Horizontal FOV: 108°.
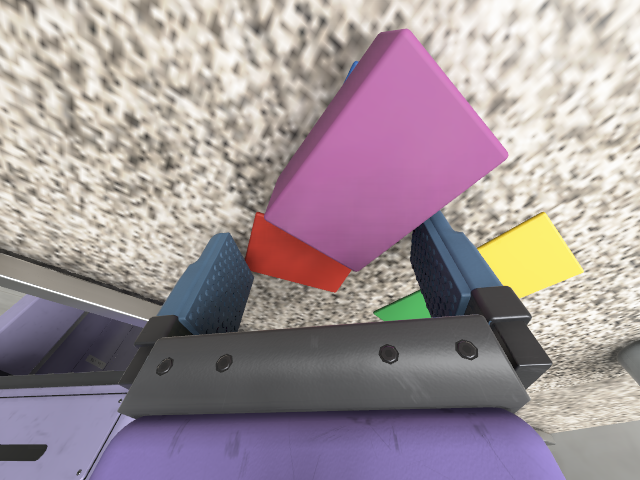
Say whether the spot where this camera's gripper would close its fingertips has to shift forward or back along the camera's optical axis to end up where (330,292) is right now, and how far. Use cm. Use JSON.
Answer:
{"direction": "forward", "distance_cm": 4.8}

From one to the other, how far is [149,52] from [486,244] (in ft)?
0.616

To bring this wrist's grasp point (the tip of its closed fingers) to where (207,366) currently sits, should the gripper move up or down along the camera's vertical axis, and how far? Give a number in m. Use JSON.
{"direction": "down", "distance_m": 0.030}

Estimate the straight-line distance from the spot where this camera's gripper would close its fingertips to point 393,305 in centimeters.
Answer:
9.0

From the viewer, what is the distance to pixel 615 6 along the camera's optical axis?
0.077m

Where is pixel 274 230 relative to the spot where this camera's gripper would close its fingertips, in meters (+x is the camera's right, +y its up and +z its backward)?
(-0.029, 0.009, -0.007)

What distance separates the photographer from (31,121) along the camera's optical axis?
0.345 ft

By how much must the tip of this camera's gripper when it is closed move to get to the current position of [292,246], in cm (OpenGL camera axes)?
(-1.9, 0.0, -1.5)

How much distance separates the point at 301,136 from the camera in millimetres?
106

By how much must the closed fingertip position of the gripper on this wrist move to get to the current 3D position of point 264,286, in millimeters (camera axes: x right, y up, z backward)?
(-44, -31, -46)

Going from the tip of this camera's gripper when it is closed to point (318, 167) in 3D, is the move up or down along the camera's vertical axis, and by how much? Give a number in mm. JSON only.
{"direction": "up", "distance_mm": 27}

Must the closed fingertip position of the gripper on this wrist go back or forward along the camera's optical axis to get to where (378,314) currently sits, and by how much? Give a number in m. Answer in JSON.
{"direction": "forward", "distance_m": 0.061}

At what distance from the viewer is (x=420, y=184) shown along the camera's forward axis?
7.9cm

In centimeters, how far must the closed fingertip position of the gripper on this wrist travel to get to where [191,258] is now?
9.4

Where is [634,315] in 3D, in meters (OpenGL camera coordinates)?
(0.252, -0.060, -0.188)

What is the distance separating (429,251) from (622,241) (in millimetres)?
141

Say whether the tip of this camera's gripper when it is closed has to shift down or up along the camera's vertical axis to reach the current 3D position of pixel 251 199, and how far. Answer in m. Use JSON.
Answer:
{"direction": "up", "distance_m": 0.026}

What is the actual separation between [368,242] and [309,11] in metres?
0.084

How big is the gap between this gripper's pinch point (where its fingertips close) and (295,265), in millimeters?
34

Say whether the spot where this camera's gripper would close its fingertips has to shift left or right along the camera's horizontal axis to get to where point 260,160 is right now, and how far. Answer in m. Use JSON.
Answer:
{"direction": "left", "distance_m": 0.031}
